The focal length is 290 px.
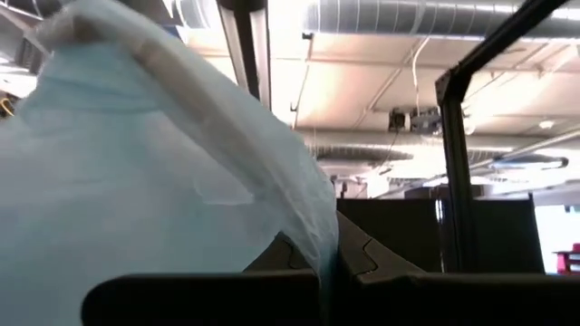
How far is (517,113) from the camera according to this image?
319.1cm

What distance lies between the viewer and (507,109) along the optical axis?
3.13m

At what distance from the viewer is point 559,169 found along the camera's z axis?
3.90 metres

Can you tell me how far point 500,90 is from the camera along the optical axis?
285.0cm

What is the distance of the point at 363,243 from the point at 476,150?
425.7 cm

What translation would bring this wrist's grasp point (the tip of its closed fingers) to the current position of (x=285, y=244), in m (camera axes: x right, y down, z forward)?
(-0.012, 0.000, -0.038)

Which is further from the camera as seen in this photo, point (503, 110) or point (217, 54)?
point (503, 110)

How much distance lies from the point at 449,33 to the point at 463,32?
0.08 metres

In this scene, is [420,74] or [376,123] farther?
[376,123]

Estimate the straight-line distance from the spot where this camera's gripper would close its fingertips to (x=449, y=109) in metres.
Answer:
0.55

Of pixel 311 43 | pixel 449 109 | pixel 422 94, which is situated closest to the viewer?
pixel 449 109

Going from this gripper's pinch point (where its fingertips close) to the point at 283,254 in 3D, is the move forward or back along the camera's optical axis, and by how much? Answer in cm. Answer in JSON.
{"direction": "back", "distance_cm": 4.4}

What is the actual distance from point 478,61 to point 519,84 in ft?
9.72

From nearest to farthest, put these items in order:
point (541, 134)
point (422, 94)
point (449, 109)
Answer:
1. point (449, 109)
2. point (422, 94)
3. point (541, 134)

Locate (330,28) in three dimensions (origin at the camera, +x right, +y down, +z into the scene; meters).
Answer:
(0.213, -0.768, 1.632)

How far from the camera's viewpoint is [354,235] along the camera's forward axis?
0.250 ft

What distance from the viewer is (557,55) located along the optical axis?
8.062 ft

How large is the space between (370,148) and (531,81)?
173.7cm

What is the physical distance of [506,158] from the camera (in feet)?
12.26

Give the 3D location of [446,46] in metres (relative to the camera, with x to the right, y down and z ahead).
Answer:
(1.284, -0.996, 2.424)

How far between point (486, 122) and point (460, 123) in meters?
3.46

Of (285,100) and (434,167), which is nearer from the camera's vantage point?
(285,100)

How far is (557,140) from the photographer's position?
3.39m

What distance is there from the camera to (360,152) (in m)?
3.88

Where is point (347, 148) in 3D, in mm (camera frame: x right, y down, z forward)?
(718, -234, 3822)

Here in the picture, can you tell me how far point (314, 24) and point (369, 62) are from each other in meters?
1.16

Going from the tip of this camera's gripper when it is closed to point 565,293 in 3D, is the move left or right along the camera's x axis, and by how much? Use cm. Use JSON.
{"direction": "right", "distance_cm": 2.3}
